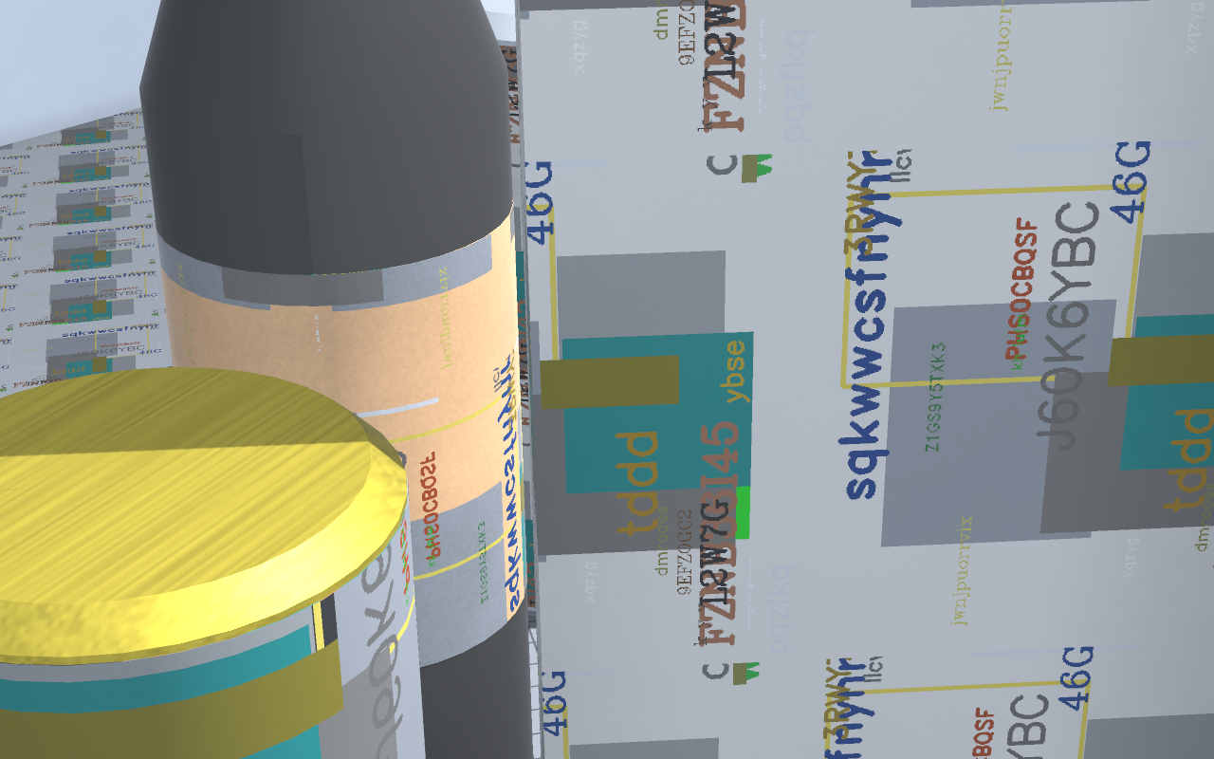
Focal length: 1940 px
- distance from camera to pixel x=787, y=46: 23.4 centimeters.
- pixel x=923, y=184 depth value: 24.3 centimeters.
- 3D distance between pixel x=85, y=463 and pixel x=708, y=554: 8.4 centimeters.
